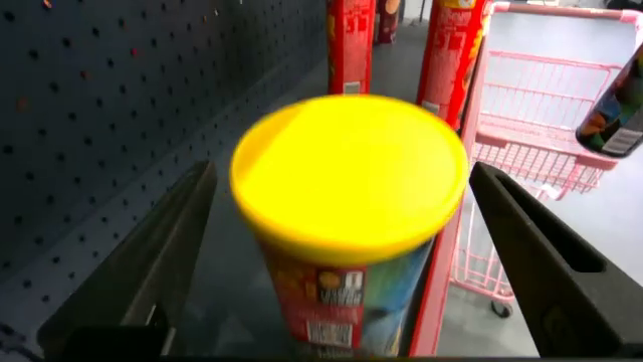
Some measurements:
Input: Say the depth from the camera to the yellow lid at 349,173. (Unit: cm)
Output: 10.2 cm.
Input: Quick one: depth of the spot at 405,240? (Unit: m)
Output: 0.088 m.
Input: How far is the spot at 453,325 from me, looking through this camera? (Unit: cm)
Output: 122.8 cm.
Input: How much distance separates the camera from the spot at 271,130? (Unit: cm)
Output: 11.8 cm.
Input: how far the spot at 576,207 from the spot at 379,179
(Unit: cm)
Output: 178.2 cm.
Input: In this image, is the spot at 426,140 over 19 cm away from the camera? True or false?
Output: False.
